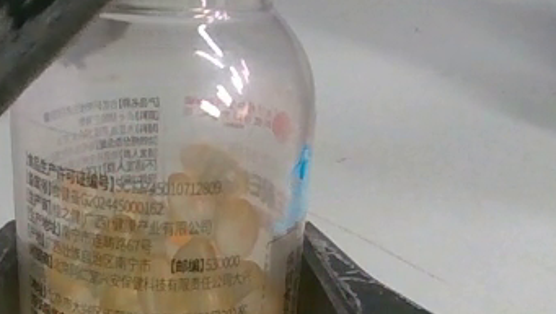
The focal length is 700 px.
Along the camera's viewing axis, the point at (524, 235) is 39.7 cm out.
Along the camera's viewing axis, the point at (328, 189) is 41.2 cm out.
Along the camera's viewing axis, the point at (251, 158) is 10.3 cm out.
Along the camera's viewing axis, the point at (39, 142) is 10.2 cm out.
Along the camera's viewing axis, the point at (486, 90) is 44.9 cm out.
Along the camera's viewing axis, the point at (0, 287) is 10.2 cm out.
